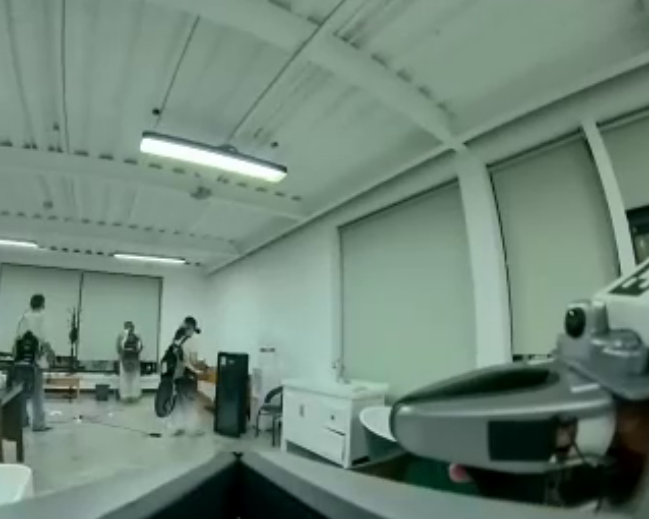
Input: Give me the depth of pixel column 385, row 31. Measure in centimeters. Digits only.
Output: 164.2
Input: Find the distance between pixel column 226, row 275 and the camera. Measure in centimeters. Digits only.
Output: 537.1
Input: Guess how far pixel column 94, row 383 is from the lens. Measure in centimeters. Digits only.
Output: 418.4
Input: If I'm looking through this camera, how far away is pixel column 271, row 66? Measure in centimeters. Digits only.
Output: 179.8
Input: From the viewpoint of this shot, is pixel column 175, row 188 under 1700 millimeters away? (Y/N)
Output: N
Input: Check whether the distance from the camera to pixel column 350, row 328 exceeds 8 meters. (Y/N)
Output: N
